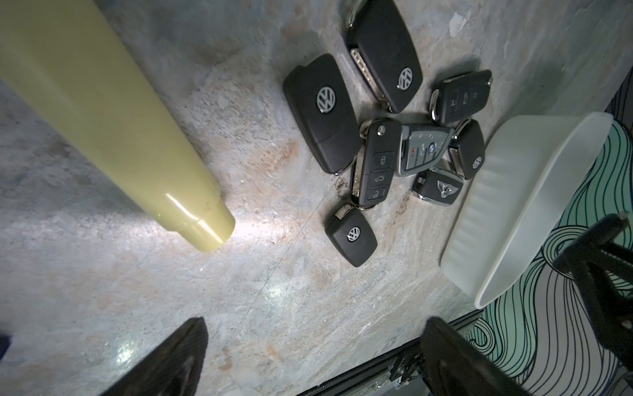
shift to point the fingers at the yellow tube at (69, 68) (centimetres; count right and up as positive) ... (-7, 9)
distance from camera to the yellow tube (centimetres) ... 6
end effector line-up move for the car key at (315, 91) (centimetres; count right and up as positive) ... (0, 8)
approach-axis distance from the fingertips to the car key at (315, 91) (centimetres) ... 7
